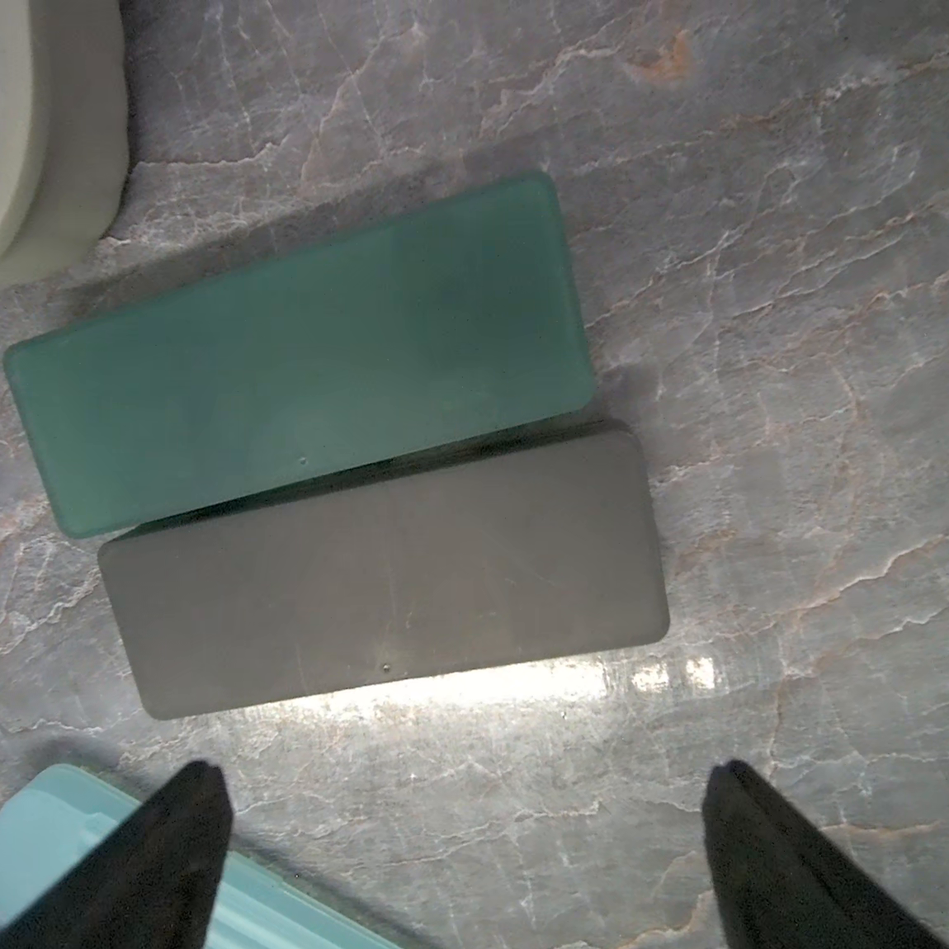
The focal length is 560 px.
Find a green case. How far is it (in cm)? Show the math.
Pixel: (392, 342)
Endpoints: (34, 452), (573, 285)
Size in pixels = √((573 − 34)² + (452 − 285)²) = 564 px
Physical size ≈ 18.7 cm
Distance = focal length × physical size ÷ size in pixels = 560 × 18.7 ÷ 564 = 18.6 cm
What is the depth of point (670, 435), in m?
0.192
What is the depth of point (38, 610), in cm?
23.6
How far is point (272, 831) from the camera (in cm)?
24.1
